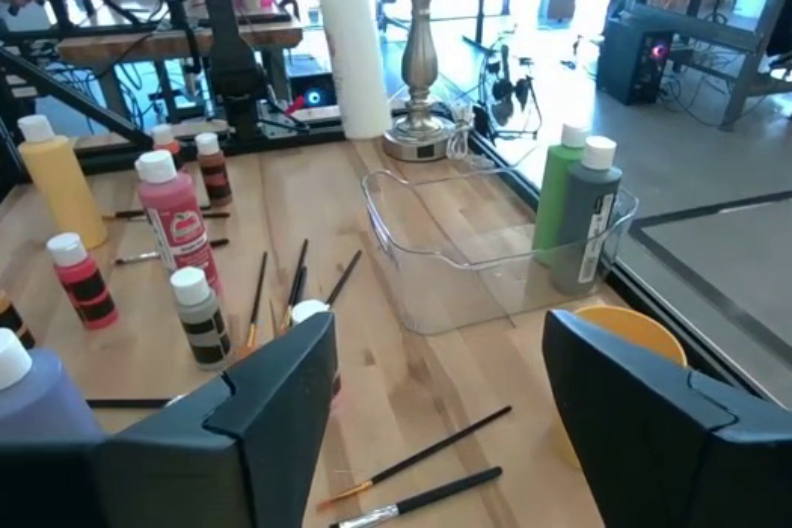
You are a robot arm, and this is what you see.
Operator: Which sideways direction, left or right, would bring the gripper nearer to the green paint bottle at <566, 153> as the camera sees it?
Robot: Right.
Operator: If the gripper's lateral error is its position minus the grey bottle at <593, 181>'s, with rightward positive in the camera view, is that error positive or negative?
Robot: Negative.
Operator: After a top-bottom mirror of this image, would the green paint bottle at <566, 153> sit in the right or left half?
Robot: Right.
